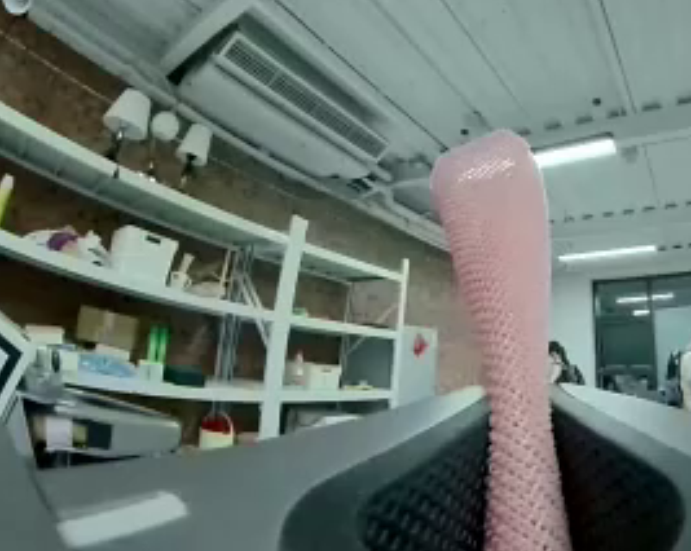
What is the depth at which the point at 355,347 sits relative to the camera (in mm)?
3327

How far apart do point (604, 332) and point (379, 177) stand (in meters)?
4.138

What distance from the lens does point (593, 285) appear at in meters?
5.075

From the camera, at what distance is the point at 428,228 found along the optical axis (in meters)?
3.811

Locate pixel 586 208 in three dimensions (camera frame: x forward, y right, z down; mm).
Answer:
(3538, 2467, -650)

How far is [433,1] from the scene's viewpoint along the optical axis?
161.2 cm

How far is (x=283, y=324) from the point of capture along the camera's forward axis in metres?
2.387

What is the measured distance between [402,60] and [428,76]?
195mm

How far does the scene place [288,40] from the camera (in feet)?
7.173

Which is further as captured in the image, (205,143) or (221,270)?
(221,270)

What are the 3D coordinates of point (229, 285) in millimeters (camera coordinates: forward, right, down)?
(2837, -771, 77)

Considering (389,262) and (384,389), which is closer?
(384,389)

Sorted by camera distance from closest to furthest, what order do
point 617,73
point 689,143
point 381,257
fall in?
point 617,73 < point 689,143 < point 381,257

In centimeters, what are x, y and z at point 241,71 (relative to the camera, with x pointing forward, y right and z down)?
(214.1, -64.4, -108.0)

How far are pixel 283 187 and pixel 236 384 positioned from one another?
1486mm

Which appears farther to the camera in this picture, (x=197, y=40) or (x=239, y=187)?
(x=239, y=187)

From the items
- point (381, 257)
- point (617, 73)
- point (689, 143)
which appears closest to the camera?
point (617, 73)

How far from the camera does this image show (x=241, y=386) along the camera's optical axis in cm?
238.6

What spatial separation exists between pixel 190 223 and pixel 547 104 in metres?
2.302

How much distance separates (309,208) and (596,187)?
8.580ft

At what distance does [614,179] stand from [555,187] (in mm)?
589

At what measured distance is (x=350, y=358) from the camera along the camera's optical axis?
10.958 ft

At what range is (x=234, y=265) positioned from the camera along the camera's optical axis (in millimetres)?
2870
